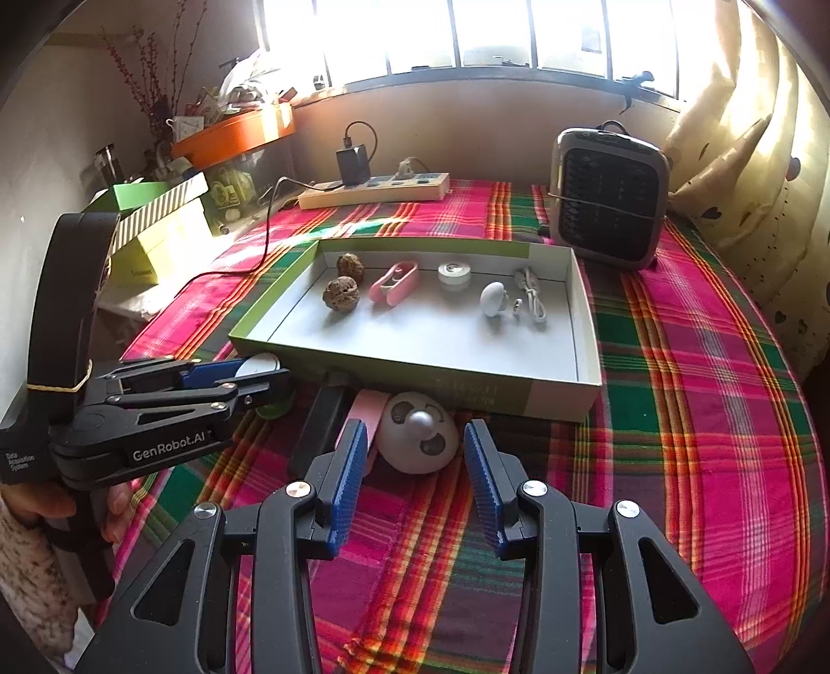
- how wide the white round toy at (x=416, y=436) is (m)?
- Approximately 0.041 m.
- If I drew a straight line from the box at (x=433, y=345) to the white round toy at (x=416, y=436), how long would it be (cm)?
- Approximately 8.4 cm.
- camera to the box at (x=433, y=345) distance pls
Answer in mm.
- Approximately 223 mm.
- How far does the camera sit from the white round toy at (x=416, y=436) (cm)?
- Approximately 15.4 cm.
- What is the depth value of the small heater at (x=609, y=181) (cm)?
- Approximately 21.5 cm.
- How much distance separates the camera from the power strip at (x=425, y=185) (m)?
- Approximately 0.425 m.
